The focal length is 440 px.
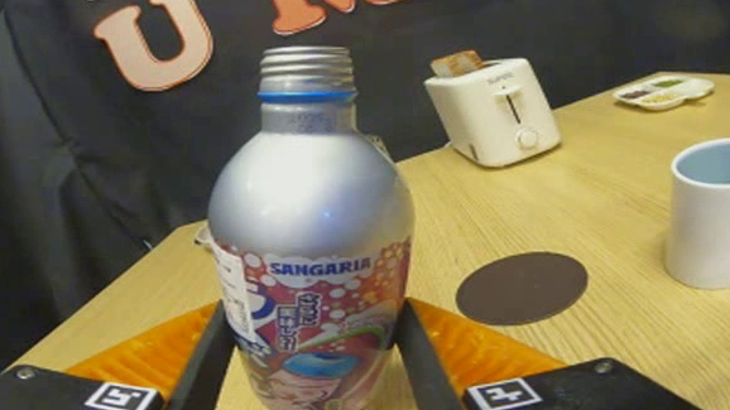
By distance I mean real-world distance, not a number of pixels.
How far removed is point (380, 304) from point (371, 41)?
0.725 meters

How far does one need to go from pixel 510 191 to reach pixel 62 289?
840 millimetres

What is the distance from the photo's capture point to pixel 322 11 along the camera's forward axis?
2.296 feet

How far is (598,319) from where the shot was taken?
0.190m

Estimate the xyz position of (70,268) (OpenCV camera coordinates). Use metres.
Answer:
(-0.595, 0.182, 0.730)

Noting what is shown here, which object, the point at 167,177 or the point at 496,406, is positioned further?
the point at 167,177

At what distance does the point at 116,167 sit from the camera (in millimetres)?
845

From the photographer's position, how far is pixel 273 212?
103mm

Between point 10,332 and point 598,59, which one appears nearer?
point 10,332

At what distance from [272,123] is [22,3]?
1.236 metres

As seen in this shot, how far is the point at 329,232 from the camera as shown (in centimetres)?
10.3

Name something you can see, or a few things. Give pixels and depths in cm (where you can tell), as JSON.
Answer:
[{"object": "wooden table", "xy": [620, 197], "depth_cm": 30.1}, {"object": "small white tray", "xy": [663, 92]}, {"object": "dark round coaster", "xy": [522, 288], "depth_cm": 24.7}, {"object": "white cup", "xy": [728, 212]}, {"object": "silver aluminium bottle", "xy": [311, 222], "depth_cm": 10.3}, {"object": "white toaster", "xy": [494, 111], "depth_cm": 46.0}]

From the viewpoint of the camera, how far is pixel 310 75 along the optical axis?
10.3cm

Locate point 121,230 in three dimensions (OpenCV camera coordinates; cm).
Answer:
(-53.7, 8.2, 86.0)

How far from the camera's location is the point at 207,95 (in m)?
0.779

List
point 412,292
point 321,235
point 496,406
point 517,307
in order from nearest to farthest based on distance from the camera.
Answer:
1. point 496,406
2. point 321,235
3. point 517,307
4. point 412,292

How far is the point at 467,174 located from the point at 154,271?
45.1 centimetres

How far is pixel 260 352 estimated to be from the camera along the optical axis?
0.126 meters
